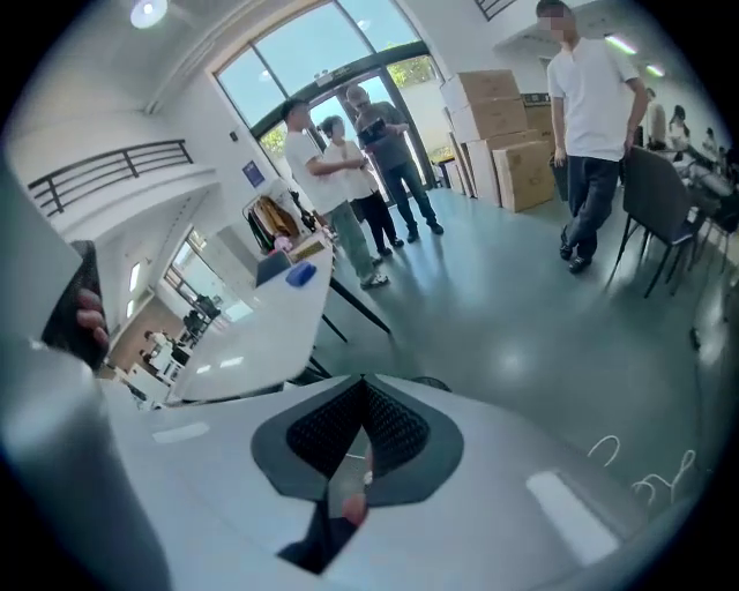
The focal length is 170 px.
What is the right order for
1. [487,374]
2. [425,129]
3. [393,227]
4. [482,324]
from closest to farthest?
[487,374], [482,324], [393,227], [425,129]

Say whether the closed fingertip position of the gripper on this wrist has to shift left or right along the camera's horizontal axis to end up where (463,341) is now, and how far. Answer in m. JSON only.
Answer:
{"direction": "right", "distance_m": 0.531}

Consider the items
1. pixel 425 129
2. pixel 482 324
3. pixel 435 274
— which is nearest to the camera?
pixel 482 324

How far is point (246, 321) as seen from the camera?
25.38 inches

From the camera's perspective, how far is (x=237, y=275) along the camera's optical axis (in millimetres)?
3153

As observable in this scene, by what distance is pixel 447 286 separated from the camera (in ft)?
3.985

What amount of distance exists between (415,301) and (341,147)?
56.46 inches

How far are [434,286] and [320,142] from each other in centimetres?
298.4

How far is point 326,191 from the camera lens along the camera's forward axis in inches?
45.84

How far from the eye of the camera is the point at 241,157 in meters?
2.166

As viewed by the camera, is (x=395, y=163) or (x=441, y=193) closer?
(x=395, y=163)

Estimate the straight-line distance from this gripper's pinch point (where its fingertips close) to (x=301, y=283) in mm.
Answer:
551

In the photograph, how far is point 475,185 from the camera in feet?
6.040

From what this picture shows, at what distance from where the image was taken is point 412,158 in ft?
4.577

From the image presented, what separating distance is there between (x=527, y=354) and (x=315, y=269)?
105.2cm

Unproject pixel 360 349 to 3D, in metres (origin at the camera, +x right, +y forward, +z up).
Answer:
(-0.060, 1.193, -0.426)

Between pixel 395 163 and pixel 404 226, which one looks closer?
pixel 395 163

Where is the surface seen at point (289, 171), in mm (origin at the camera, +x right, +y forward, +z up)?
(-1439, 2649, 2108)

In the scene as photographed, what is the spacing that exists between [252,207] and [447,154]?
11.227 ft

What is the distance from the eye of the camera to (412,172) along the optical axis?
144.6 centimetres

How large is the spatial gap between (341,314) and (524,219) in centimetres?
196.7

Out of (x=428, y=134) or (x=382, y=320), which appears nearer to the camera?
(x=382, y=320)

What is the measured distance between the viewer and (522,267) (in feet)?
3.248

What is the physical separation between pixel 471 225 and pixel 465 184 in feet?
2.951

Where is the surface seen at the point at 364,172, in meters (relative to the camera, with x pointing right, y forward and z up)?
(-0.048, 1.494, 1.106)

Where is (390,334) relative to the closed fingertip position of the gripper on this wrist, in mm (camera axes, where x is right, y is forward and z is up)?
(153, 1061, -258)

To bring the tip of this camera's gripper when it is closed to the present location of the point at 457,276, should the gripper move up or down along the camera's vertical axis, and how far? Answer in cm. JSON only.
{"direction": "up", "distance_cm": 14.4}
